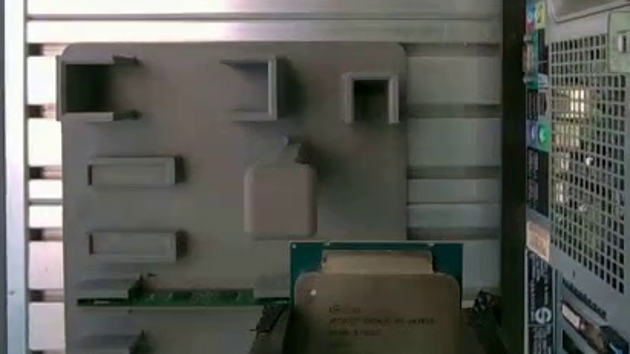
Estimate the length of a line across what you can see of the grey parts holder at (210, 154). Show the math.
Actual size ≈ 21.5 cm
Opposite edges: (64, 206), (405, 201)
Size in pixels = √((405 - 64)² + (206 - 201)²) = 341 px
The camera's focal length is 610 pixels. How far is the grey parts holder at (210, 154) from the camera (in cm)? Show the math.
Distance = focal length × actual size / size in pixels = 610 × 21.5 / 341 = 38.5 cm
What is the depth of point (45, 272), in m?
0.388
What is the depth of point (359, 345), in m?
0.155
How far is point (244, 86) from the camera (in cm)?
38.2
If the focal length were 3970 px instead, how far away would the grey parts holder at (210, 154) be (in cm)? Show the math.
Distance = focal length × actual size / size in pixels = 3970 × 21.5 / 341 = 250.3 cm
